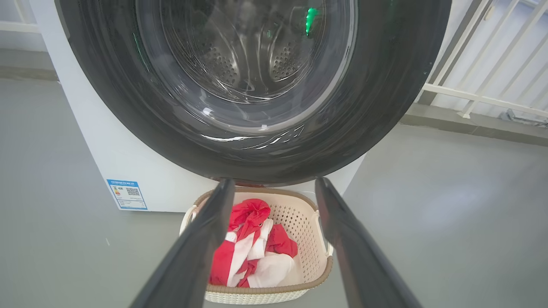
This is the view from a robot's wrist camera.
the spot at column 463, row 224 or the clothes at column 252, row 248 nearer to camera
Looks like the clothes at column 252, row 248.
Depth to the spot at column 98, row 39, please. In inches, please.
It's about 11.1 inches away.
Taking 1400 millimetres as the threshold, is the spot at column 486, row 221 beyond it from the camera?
nope
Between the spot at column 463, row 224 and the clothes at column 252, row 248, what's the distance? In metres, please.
It comes to 0.844 metres.
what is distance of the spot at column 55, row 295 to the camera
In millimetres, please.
It's roughly 407 millimetres from the lens.
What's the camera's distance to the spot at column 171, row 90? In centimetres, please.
36.4 centimetres or so.
